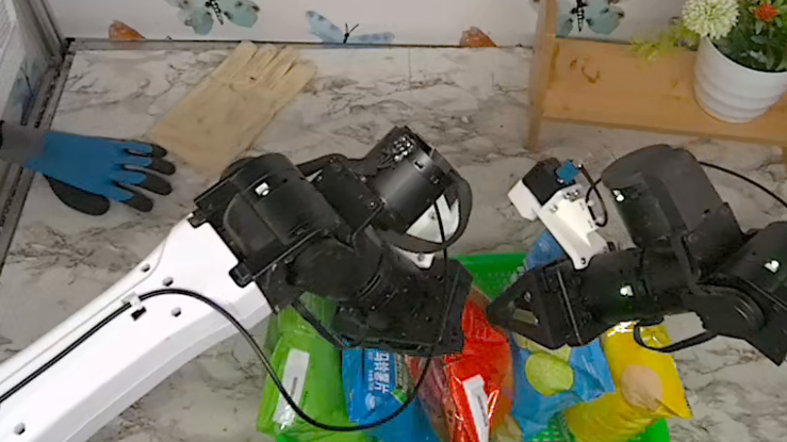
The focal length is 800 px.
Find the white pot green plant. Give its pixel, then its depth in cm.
(752, 42), 97.8 cm
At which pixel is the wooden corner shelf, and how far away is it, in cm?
(576, 79), 109.4 cm
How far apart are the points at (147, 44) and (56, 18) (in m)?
0.137
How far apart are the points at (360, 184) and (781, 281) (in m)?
0.278
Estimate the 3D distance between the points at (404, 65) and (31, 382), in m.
0.851
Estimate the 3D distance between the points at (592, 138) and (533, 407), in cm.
45.2
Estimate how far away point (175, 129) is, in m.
1.143
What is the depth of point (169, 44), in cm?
126.1
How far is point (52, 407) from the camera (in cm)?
41.0
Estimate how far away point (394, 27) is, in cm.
123.7
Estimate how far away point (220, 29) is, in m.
1.245
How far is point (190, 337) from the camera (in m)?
0.440
